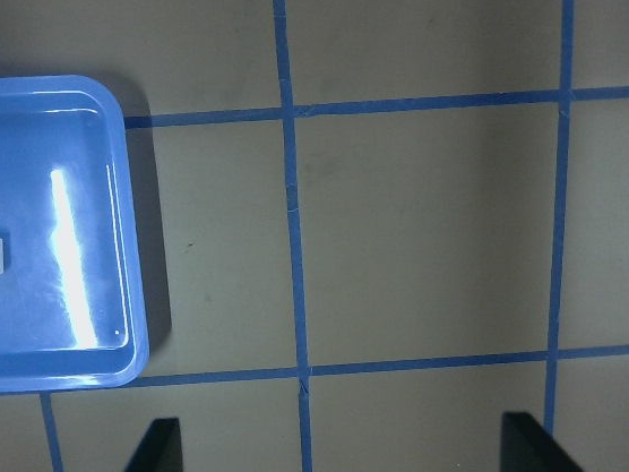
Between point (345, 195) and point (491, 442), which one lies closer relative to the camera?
point (345, 195)

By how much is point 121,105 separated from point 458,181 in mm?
295

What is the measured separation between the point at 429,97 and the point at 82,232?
321 millimetres

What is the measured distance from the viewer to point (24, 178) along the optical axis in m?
0.44

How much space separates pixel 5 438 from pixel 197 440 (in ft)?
0.61

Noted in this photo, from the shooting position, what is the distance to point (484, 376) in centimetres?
50.6

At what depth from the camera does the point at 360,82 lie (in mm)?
441

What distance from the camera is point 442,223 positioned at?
1.546 ft

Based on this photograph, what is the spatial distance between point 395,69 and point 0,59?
326 millimetres

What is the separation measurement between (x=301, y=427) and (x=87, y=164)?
31.2 cm

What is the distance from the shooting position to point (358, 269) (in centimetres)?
47.7

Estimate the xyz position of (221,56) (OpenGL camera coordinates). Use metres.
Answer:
(-0.077, 0.148, -0.431)

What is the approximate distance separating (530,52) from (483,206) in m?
0.13

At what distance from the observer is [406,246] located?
0.47 m

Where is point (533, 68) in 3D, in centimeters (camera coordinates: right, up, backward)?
(18.3, 14.0, -44.6)

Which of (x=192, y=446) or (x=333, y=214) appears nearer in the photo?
(x=333, y=214)

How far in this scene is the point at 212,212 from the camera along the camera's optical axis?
45.8 centimetres

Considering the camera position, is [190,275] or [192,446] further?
[192,446]

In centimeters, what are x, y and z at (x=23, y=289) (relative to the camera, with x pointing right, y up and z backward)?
(-26.2, -4.8, -46.5)

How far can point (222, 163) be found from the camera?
1.476 feet

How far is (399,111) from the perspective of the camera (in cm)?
44.8
